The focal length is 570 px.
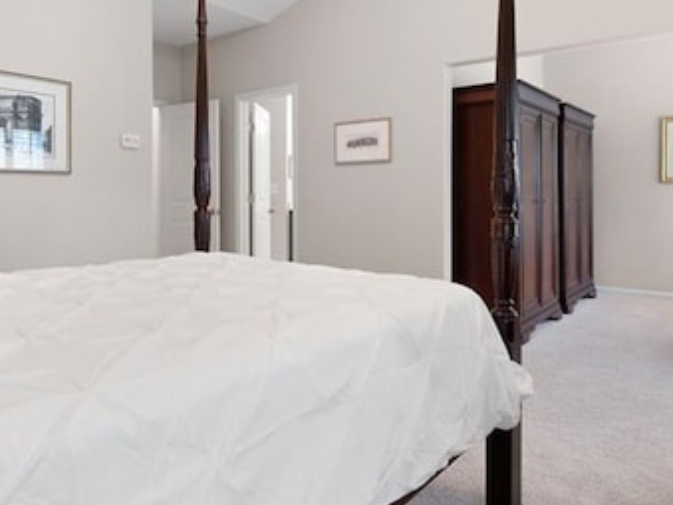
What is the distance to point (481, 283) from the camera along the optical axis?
447cm

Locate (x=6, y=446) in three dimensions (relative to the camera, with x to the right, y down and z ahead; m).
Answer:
(-0.42, 0.24, 0.76)

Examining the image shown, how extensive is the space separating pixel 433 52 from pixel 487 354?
3.17 metres

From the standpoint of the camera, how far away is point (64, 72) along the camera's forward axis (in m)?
3.77

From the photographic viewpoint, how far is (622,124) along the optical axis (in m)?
6.07

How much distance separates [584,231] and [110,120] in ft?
15.3

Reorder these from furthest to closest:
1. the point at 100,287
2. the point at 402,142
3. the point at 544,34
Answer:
the point at 402,142 → the point at 544,34 → the point at 100,287

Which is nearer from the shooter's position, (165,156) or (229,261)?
(229,261)

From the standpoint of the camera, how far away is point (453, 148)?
14.6 feet

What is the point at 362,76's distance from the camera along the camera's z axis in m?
4.70

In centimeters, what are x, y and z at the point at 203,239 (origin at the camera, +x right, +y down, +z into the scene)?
(-68, -8, 297)

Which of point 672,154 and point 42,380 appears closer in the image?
point 42,380

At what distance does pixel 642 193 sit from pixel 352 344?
5.84 metres

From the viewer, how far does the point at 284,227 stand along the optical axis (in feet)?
19.2

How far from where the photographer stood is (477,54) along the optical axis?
410 centimetres

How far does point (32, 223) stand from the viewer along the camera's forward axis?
3.71 meters

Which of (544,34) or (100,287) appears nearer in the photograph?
(100,287)

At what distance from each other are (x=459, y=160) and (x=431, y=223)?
0.55 metres

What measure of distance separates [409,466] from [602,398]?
213 centimetres

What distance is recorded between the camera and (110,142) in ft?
13.4

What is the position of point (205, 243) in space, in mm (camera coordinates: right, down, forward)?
(-682, -60, 3007)

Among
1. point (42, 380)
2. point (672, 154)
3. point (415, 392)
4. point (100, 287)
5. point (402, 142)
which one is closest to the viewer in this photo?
point (42, 380)

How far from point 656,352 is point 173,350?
150 inches
